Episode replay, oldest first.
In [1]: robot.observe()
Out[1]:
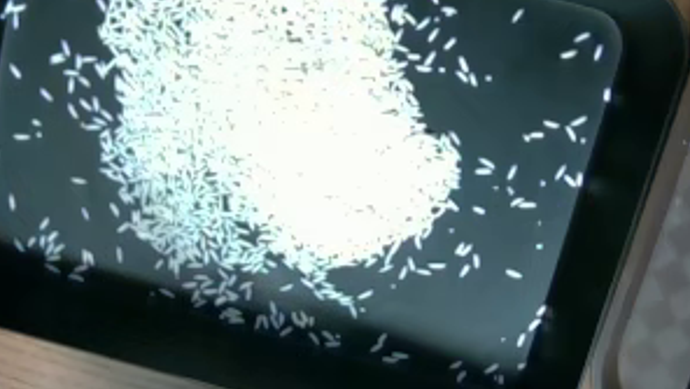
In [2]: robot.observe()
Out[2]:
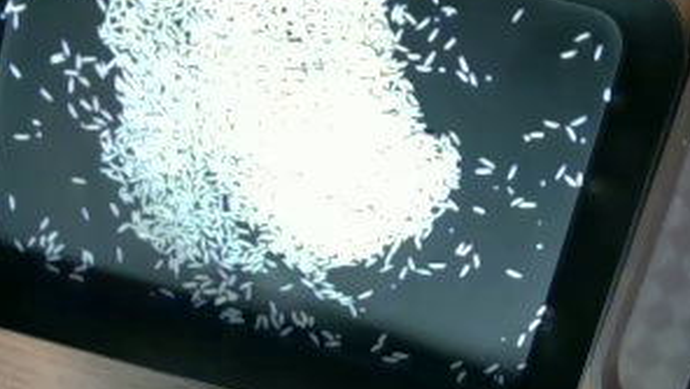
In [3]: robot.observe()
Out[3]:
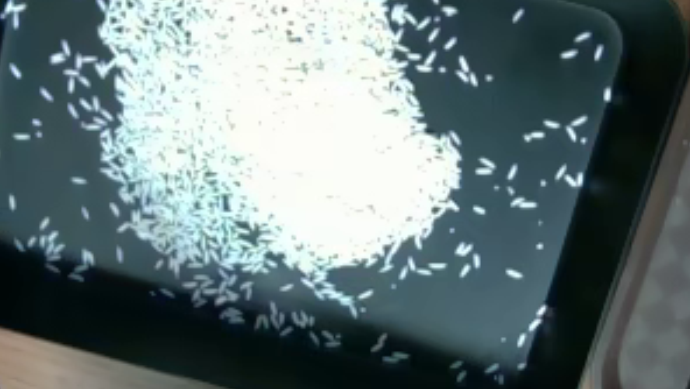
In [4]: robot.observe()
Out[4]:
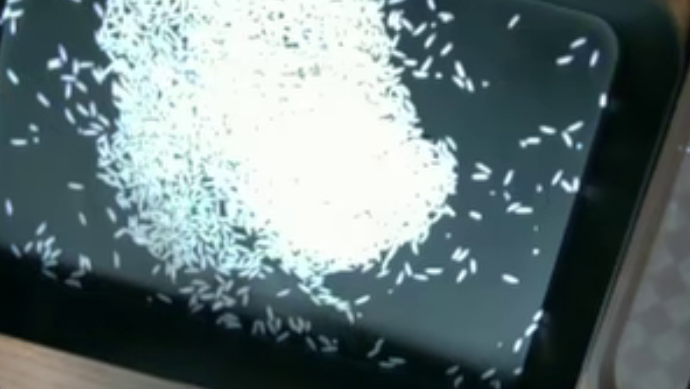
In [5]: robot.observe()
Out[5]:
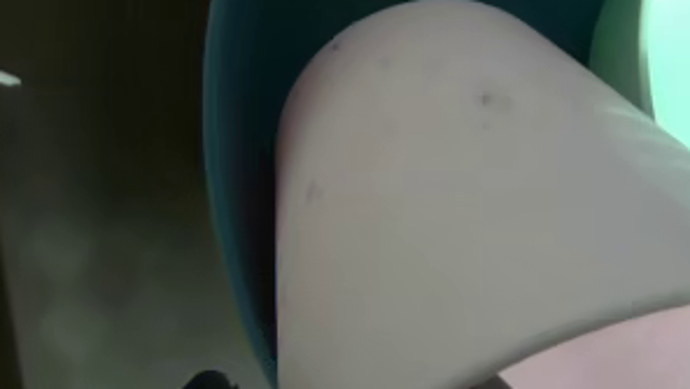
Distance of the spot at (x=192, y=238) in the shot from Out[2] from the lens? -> 32.3 centimetres.
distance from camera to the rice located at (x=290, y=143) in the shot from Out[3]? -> 31.2 centimetres.
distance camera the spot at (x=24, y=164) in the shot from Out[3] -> 32.0 centimetres.
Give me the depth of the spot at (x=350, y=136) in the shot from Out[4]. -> 31.0 centimetres.
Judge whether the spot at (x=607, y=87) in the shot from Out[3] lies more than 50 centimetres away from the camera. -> No.
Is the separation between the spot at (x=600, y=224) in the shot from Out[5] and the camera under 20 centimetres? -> Yes.
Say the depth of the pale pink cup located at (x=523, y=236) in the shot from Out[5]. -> 7.5 centimetres.
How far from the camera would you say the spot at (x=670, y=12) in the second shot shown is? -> 28.5 centimetres.
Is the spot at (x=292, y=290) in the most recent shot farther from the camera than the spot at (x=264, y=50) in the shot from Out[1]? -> No.
